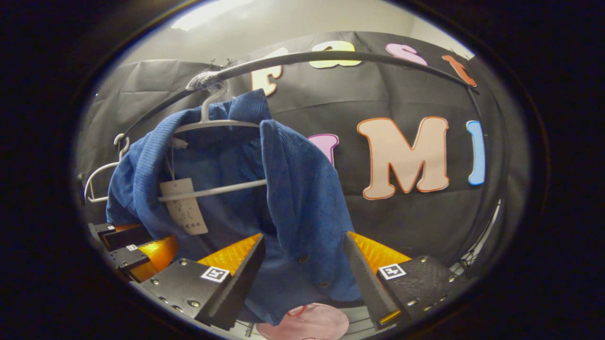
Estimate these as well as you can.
Along the camera's viewing axis, the point at (325,67) is forty-nine centimetres out.
The estimated depth of the point at (222,253) from the camera is nine centimetres.
Looking through the camera, the point at (355,126) is about forty-eight centimetres away.
